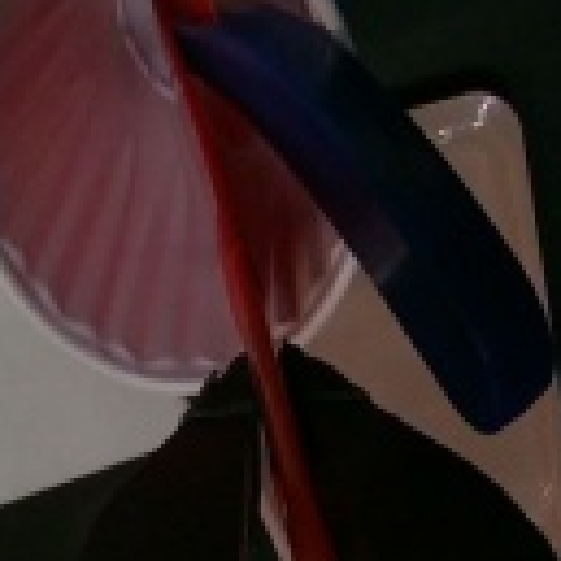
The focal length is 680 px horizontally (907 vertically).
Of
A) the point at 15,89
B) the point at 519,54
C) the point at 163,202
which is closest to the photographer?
the point at 15,89

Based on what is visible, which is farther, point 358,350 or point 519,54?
point 358,350

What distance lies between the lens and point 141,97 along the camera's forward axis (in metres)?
0.242

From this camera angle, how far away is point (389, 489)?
0.291 ft

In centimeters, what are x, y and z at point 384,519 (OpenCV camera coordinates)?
(1.3, 2.2, 8.3)

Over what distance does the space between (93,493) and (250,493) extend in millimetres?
303

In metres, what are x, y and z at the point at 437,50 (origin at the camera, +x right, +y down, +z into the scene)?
(0.059, -0.066, 0.265)

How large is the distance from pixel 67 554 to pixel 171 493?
0.338 metres

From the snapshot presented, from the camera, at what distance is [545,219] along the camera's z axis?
29.6 cm

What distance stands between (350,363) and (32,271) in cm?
17.4

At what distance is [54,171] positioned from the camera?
8.06 inches

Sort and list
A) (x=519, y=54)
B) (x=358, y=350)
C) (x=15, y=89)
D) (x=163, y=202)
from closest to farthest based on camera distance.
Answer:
(x=15, y=89) → (x=163, y=202) → (x=519, y=54) → (x=358, y=350)

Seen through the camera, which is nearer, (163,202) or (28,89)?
(28,89)

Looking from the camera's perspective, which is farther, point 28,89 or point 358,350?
point 358,350

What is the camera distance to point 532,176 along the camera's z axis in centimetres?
28.7

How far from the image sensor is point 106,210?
21.6 cm

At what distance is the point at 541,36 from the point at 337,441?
204mm

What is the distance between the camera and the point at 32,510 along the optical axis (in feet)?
1.238

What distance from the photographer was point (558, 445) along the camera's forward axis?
1.129 ft

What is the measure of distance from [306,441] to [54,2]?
0.139 meters

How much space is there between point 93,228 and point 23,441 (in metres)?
0.180

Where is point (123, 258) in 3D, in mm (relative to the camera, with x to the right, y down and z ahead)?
(-49, -5, 212)

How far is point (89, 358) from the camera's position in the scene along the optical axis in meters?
0.192
